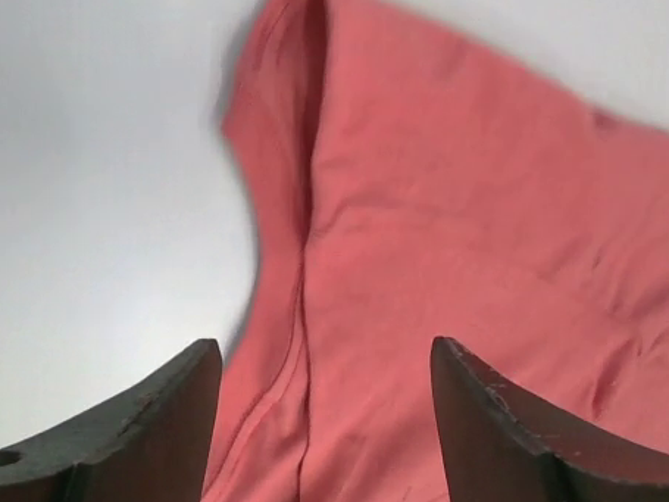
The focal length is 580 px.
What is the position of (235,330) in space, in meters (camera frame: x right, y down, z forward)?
(-0.040, 0.032, 0.232)

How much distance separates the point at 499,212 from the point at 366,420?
4.32 inches

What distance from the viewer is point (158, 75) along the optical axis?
0.201m

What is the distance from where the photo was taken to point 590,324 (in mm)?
297

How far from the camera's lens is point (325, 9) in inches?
8.17

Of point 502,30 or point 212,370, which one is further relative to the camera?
point 502,30

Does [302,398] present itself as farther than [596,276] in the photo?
No

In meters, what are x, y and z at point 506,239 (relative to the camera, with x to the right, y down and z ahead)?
(0.078, -0.005, 0.262)

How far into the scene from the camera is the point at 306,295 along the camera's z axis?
23.1 cm

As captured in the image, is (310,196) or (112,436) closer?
(112,436)

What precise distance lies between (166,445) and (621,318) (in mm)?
277

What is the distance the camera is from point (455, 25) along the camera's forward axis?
0.780 feet

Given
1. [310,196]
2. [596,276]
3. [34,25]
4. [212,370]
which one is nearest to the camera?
[212,370]

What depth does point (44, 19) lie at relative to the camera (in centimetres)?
18.4

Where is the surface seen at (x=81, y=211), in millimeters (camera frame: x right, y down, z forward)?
(-88, -14, 200)

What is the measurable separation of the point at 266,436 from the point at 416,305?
0.282 ft

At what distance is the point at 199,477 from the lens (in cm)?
12.5

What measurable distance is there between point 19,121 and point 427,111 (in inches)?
5.78

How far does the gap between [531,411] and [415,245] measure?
0.153 meters

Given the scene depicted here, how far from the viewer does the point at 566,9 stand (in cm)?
26.0

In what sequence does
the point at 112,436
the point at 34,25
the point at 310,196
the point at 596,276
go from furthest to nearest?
the point at 596,276 → the point at 310,196 → the point at 34,25 → the point at 112,436

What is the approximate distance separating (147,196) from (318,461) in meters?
0.135

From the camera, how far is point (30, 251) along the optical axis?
0.644ft
